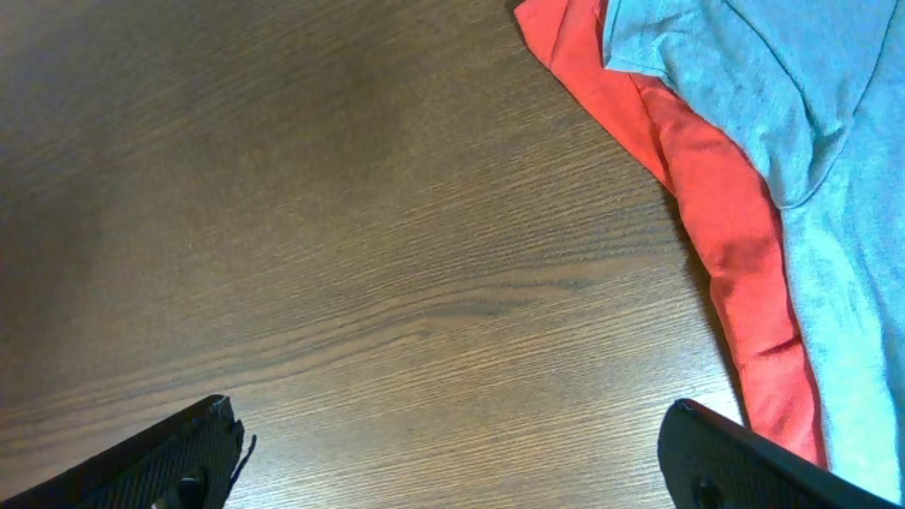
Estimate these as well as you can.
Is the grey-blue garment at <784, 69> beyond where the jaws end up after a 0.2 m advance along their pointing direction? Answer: no
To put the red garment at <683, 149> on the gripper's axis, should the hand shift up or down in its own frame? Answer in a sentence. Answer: For pointing at the red garment at <683, 149>, the required vertical shift in the tool frame is up.
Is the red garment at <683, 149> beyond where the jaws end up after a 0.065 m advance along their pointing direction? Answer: yes
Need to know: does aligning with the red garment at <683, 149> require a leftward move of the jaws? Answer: no
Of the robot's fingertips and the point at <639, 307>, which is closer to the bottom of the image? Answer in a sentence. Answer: The robot's fingertips are closer to the bottom edge than the point at <639, 307>.
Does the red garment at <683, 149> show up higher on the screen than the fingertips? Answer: Yes.
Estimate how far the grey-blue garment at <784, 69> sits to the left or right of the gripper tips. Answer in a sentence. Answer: Taken left-right from the claw, the grey-blue garment at <784, 69> is located 152 mm to the right.
